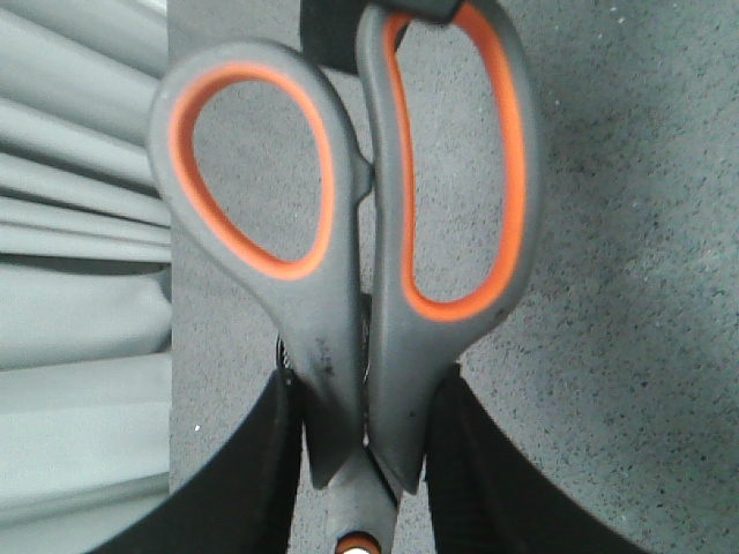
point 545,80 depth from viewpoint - 16.6 inches
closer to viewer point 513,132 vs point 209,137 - point 513,132
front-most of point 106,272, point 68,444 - point 68,444
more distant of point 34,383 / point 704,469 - point 34,383
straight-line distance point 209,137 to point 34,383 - 12.7 inches
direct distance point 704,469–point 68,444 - 20.0 inches
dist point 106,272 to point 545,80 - 20.1 inches
